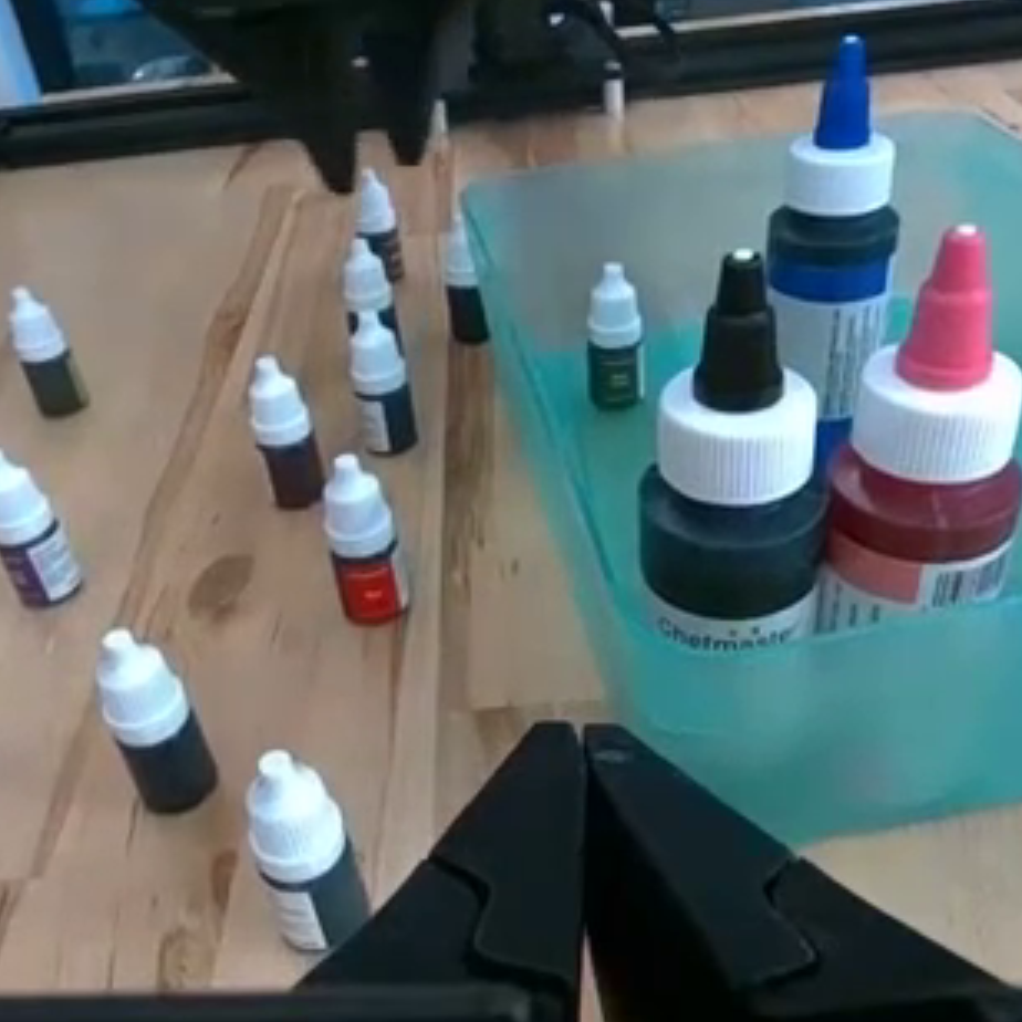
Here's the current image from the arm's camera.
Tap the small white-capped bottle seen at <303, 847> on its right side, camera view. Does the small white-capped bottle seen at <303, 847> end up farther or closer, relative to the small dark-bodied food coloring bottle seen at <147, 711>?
Closer.

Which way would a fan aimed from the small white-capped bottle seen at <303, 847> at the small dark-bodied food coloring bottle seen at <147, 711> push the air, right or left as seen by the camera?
Left.

